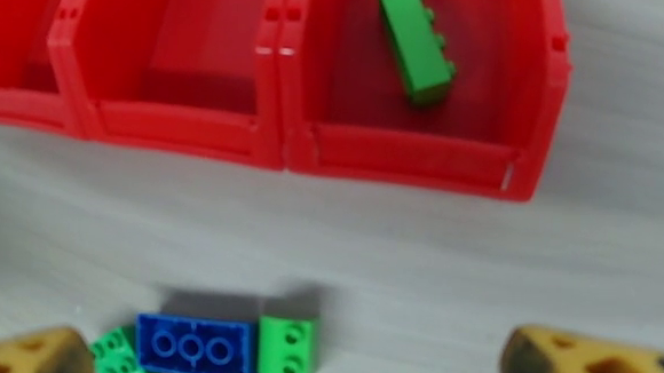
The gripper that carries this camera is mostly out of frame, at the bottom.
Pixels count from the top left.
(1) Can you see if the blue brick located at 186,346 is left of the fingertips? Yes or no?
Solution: yes
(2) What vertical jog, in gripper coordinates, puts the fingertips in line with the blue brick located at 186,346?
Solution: down by 4.8 inches
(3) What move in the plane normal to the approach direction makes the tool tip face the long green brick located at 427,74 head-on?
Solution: right by 2.3 inches / up by 0.1 inches
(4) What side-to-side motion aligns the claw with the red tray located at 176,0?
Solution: left by 3.4 inches
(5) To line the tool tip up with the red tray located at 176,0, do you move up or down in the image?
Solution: up
